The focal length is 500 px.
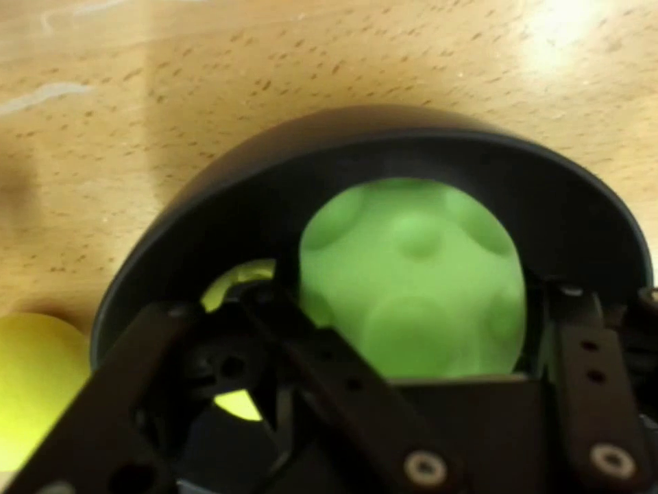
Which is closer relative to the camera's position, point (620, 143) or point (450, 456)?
point (450, 456)

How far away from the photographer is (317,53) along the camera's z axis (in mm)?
168

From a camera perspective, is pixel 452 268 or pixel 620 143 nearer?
pixel 452 268

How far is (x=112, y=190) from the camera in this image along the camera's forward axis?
0.621ft

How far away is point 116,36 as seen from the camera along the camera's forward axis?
0.161 meters

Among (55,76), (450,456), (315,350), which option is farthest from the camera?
(55,76)

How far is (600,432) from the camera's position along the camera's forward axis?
0.245ft

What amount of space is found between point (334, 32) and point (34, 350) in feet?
0.522

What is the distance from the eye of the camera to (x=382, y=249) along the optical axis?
0.417 feet

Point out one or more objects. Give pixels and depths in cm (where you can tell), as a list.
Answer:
- pale green cabbage (410, 274): 12.4 cm
- black bowl (589, 226)
- speckled wooden tabletop (356, 62): 17.1 cm
- yellow ball (3, 391): 18.0 cm

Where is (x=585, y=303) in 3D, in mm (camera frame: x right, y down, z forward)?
(60, 13, 119)

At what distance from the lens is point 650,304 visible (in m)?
0.117

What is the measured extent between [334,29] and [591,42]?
88mm

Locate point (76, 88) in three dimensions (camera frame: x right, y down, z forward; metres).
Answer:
(-0.086, -0.054, 0.169)

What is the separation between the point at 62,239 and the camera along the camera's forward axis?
0.654 ft

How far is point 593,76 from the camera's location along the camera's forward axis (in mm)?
180

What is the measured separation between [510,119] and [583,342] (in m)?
0.112

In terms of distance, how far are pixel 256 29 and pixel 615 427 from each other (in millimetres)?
146
